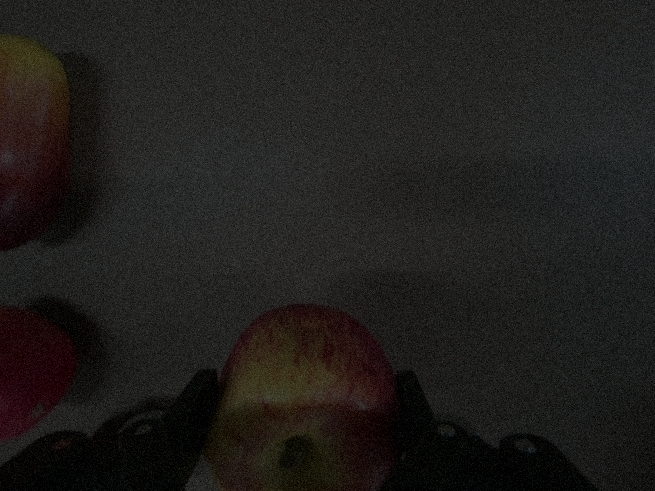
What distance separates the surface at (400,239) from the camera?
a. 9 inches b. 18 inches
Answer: a
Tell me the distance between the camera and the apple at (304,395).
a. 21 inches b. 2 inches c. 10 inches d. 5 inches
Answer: d
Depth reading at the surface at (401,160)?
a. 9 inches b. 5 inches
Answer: a
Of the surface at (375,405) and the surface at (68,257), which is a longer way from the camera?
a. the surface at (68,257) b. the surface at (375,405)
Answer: a
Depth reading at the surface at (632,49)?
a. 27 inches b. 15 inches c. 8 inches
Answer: c
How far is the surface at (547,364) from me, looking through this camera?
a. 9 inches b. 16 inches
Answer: a
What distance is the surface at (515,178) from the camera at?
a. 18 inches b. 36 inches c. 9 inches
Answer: c
